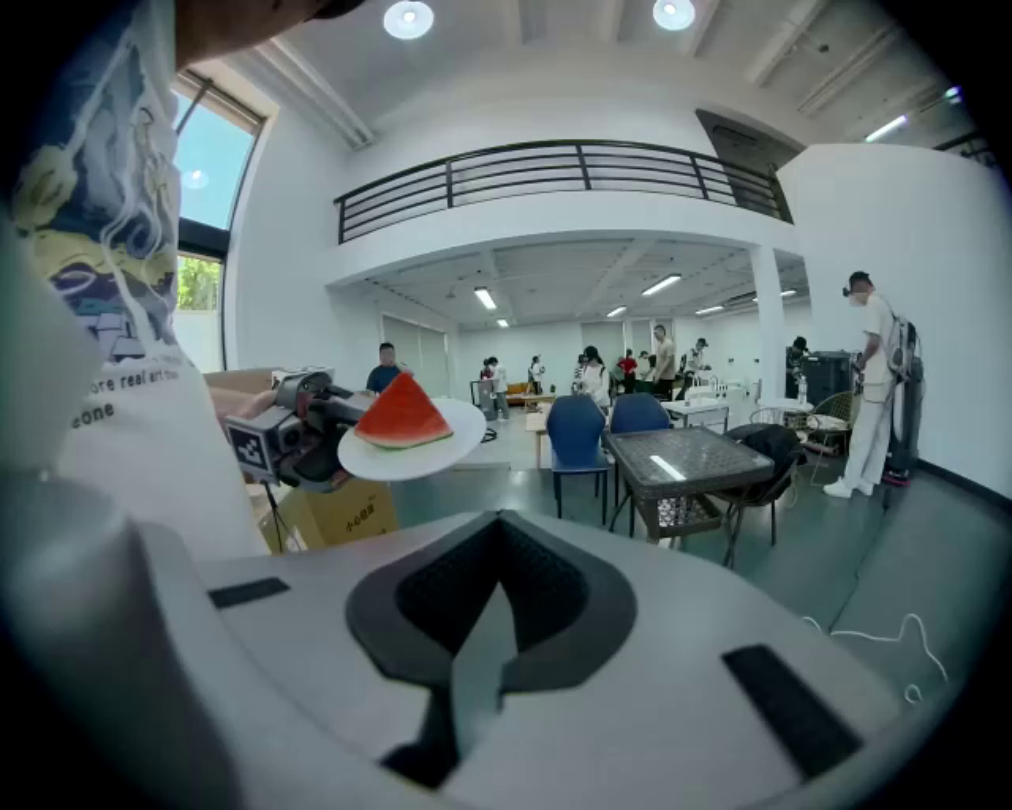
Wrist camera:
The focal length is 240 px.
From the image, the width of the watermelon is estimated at 64 mm.
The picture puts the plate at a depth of 213 mm.
